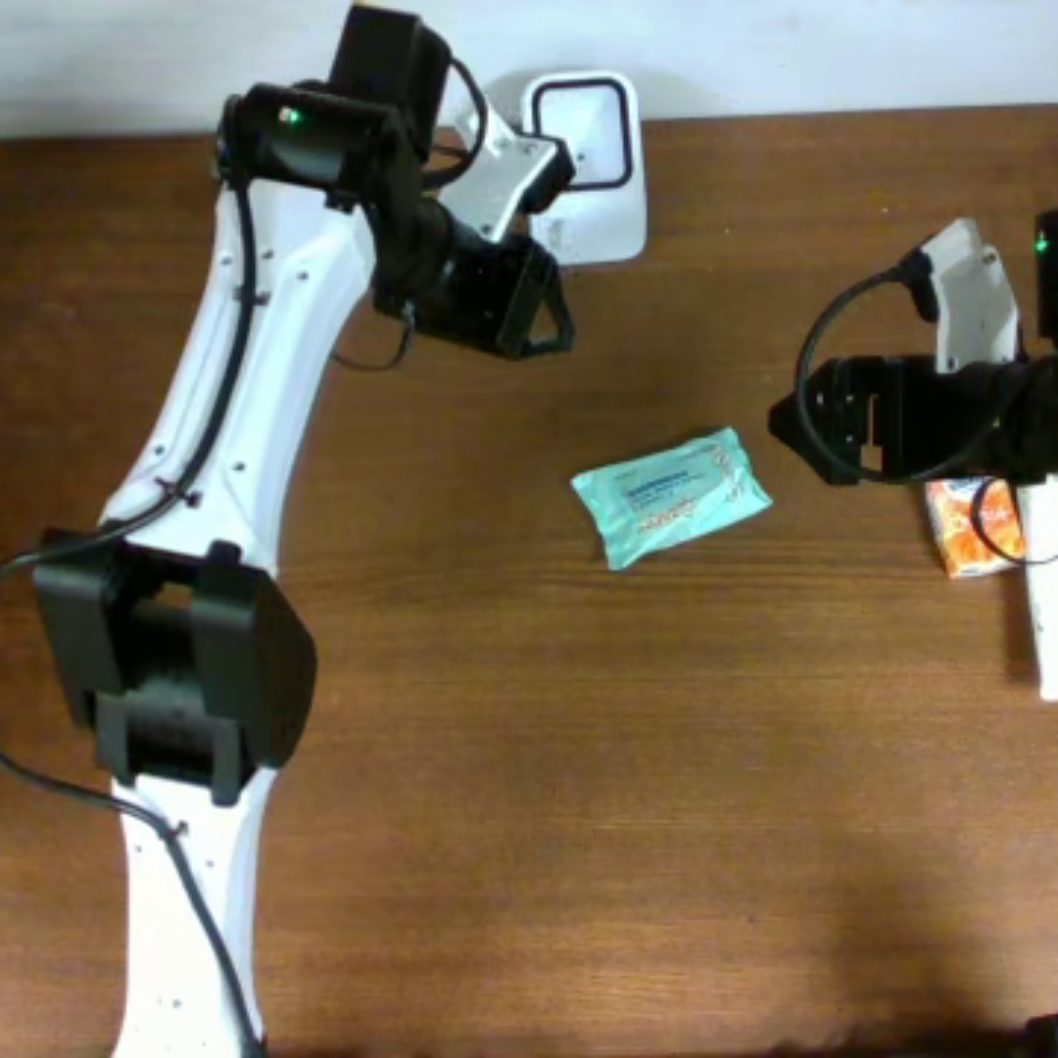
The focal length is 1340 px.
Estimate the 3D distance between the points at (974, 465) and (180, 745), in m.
0.413
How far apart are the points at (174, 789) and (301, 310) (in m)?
0.217
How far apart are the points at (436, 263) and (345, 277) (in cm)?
12.7
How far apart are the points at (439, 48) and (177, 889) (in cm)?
43.7
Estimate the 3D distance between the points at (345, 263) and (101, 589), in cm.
17.7
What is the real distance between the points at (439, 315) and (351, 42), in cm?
15.4
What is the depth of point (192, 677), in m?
0.569
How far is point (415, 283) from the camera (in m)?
0.719
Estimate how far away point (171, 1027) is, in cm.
64.6
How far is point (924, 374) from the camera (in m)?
0.691
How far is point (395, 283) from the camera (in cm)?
71.7
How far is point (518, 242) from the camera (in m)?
0.749
